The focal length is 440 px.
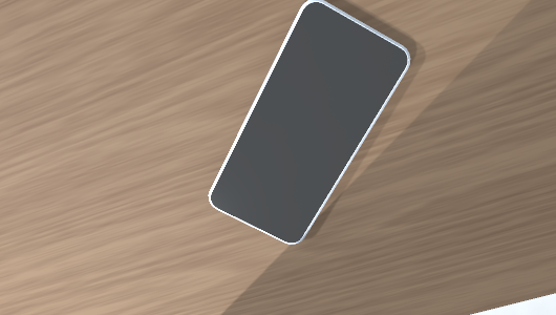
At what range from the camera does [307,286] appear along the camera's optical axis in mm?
339

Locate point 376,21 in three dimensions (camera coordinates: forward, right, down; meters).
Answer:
(0.275, 0.061, -0.084)

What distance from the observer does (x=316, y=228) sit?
0.323m

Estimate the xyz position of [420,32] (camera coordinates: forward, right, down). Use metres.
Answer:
(0.274, 0.089, -0.078)

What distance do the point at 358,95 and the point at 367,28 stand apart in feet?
0.132

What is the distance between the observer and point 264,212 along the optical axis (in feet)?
1.028

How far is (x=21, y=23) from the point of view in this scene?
0.967ft

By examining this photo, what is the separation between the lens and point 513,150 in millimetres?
292

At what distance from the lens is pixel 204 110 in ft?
0.992

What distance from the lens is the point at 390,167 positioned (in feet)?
0.995

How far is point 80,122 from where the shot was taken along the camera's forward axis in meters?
0.313
